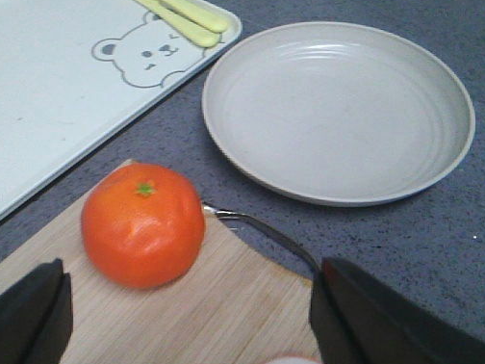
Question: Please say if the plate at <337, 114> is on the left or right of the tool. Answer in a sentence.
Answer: Relative to my fingers, the plate at <337, 114> is on my right.

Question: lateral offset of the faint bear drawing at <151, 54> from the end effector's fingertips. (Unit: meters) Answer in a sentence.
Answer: Seen from the wrist camera, the faint bear drawing at <151, 54> is offset from the fingertips by 0.029 meters left.

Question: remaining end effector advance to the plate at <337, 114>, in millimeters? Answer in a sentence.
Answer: The plate at <337, 114> lies ahead of the gripper tips, along the gripper axis, by 281 millimeters.

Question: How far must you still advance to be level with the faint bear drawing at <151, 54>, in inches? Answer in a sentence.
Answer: The fingertips would come level with the faint bear drawing at <151, 54> after a forward move of 13.9 inches.

